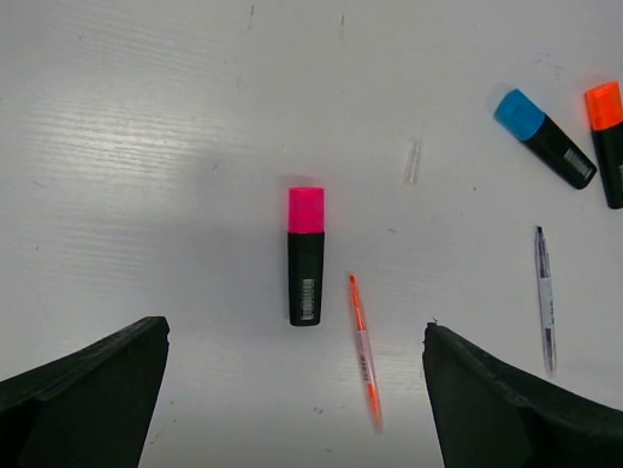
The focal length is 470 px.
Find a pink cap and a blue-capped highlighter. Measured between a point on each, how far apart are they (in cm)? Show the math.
Pink cap: at (307, 201), depth ≈ 34.1 cm
Blue-capped highlighter: at (518, 114), depth ≈ 36.3 cm
Difference in the image plane ≈ 17.9 cm
Depth difference = 36.3 - 34.1 = 2.2 cm
Distance = √(difference in the image plane² + depth difference²) = √(17.9² + 2.2²) = 18.0 cm
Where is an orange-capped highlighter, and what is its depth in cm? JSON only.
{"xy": [604, 99], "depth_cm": 37.8}
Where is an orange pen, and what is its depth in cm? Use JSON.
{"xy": [361, 327], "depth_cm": 38.5}
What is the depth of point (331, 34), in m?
0.334
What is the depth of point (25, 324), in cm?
33.0
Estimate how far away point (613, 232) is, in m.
0.423
